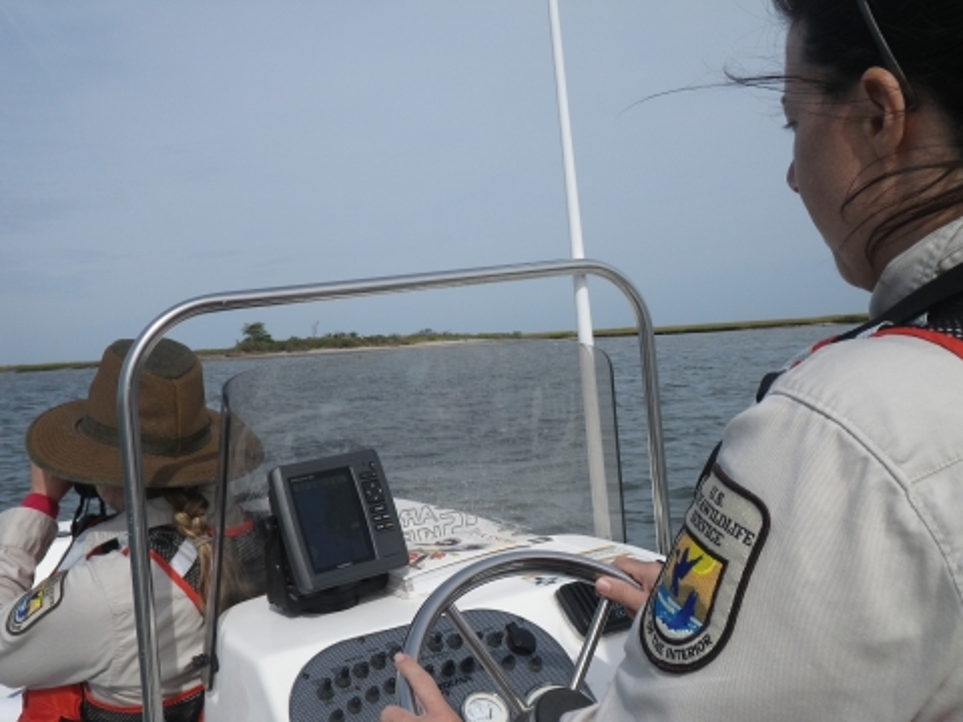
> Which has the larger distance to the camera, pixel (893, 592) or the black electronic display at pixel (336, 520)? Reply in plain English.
I think the black electronic display at pixel (336, 520).
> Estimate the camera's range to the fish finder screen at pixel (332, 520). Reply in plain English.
About 1.93 metres from the camera.
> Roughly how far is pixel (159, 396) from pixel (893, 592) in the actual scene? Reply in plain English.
About 1.10 metres, straight-line.
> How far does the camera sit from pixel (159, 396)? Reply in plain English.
1.96 metres from the camera.
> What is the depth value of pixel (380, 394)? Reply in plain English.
Approximately 2.01 metres.
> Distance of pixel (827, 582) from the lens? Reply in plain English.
1.11 metres or so.
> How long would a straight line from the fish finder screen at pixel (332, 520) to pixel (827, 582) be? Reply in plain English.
Looks like 0.92 metres.
